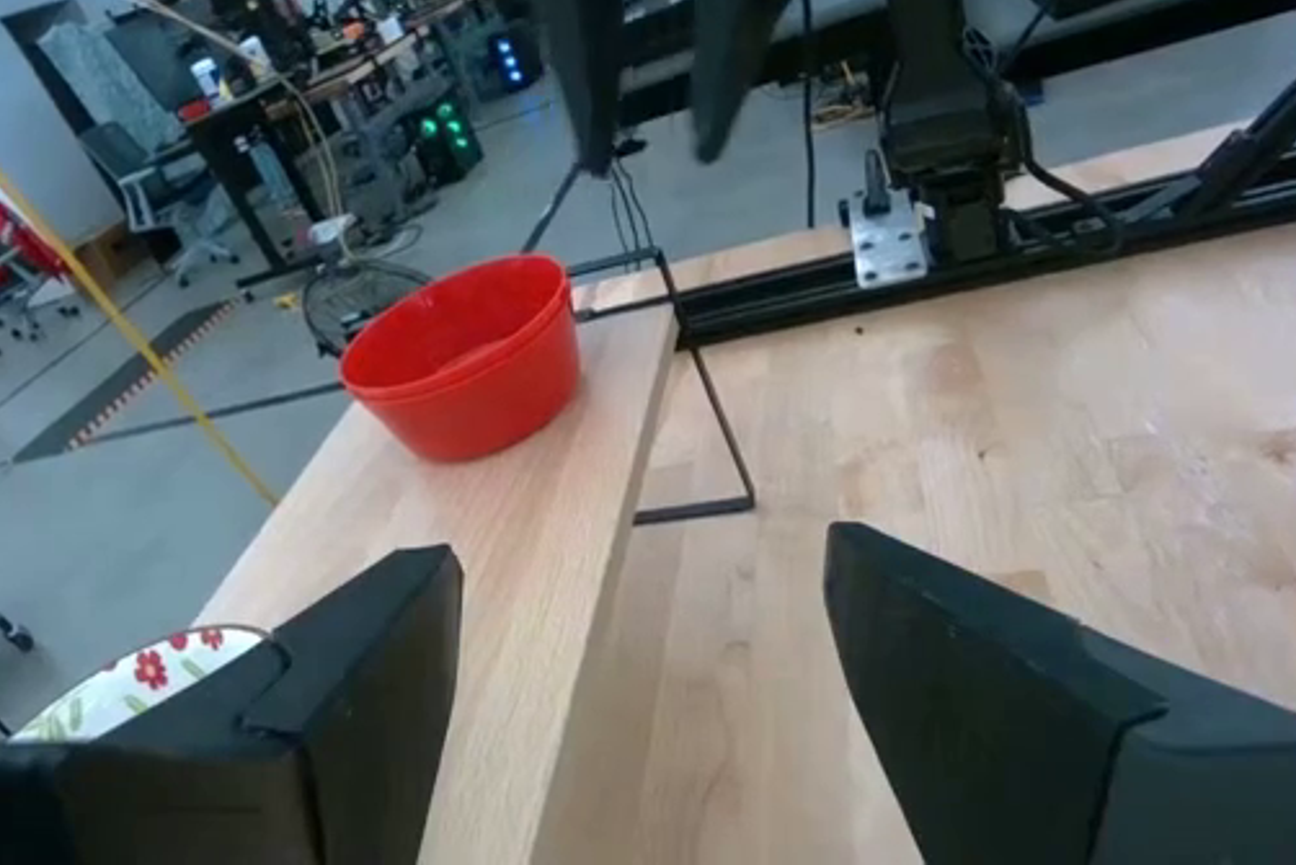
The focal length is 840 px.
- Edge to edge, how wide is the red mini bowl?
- 9.8cm
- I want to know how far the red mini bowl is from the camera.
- 36.2cm
